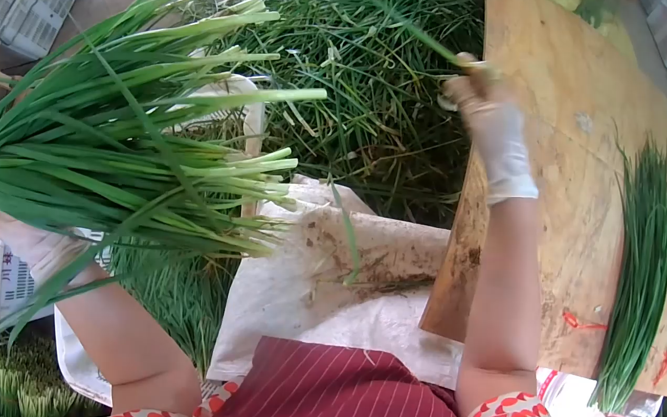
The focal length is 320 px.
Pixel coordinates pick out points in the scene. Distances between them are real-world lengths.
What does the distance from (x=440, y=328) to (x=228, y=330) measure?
25.7cm

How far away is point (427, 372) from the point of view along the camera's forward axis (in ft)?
1.06

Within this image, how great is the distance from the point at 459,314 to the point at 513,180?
0.17m

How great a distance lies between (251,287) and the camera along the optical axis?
1.243ft

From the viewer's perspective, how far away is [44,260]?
16.6 cm

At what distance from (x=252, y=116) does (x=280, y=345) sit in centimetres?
37.6

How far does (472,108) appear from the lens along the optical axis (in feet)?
0.89

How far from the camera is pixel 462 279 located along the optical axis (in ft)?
1.13

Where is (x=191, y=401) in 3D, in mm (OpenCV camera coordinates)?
(-120, 172, 227)

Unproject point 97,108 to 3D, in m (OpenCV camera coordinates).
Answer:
(-0.171, -0.080, 0.184)

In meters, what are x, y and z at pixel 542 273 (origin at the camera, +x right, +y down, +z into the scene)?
(0.270, 0.074, 0.339)

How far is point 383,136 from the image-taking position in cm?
57.8

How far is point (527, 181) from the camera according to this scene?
247 mm

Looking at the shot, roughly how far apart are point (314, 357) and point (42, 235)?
0.813 ft

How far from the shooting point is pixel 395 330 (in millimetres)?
368

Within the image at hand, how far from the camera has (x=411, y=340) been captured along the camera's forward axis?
35.6 centimetres
